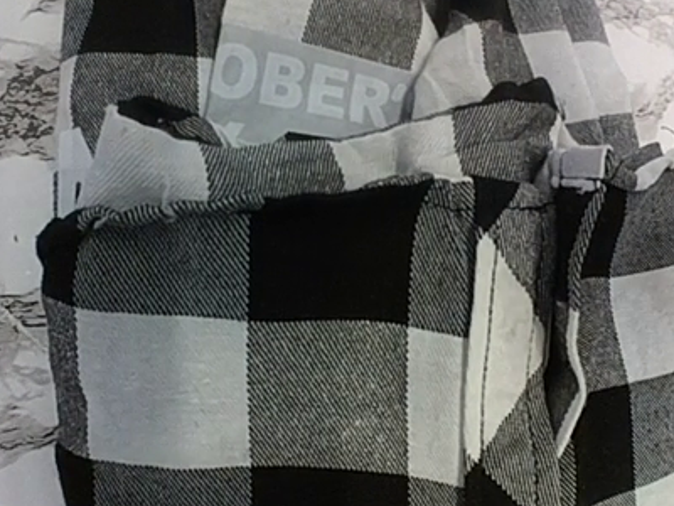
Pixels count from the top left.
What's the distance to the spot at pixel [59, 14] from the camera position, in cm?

about 16.2 centimeters

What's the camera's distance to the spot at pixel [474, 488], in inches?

about 5.0 inches

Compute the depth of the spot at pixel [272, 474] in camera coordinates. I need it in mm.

about 136 millimeters

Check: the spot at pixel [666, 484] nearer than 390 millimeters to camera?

yes

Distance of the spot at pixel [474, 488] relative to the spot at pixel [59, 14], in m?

about 0.188 meters

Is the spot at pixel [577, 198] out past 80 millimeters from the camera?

yes

